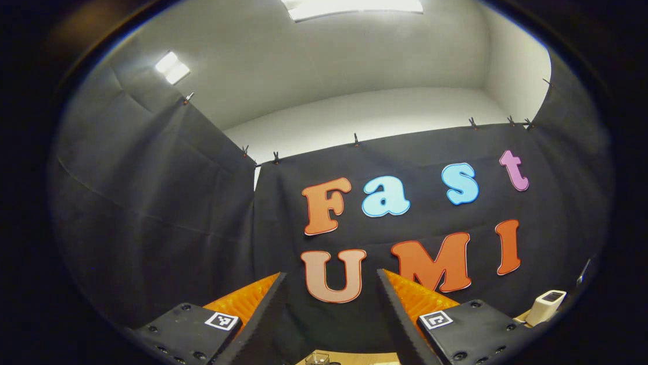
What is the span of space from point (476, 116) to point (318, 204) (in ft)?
6.575

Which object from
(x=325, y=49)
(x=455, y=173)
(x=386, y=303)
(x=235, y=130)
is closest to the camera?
(x=386, y=303)

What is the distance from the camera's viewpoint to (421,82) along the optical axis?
184.1 centimetres

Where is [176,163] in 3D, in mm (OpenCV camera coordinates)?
(-588, -92, 568)

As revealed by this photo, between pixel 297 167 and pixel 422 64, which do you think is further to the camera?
pixel 422 64

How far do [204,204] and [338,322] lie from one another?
2.859 feet

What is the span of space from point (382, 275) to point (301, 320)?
36.26 inches

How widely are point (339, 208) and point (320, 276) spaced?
38.0cm

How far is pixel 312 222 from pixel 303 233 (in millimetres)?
83

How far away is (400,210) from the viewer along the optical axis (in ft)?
2.476

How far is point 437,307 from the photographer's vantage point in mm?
66

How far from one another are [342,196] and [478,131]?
885 millimetres

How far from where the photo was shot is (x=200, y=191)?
680 millimetres

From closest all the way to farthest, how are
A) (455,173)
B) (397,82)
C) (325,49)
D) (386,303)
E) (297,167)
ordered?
1. (386,303)
2. (455,173)
3. (297,167)
4. (325,49)
5. (397,82)

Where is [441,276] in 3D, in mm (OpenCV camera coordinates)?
(492, 440, 565)

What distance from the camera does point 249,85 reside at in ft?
6.300

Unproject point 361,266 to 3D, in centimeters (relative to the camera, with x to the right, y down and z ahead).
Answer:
(16.2, 41.8, 72.5)

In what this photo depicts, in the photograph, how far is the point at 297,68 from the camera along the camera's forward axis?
1.781 m

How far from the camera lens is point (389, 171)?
854mm

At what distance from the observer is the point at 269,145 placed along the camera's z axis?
209.4 cm

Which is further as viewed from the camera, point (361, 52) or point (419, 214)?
point (361, 52)

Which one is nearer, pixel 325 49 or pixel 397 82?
pixel 325 49

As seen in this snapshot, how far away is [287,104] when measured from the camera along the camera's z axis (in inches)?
91.74
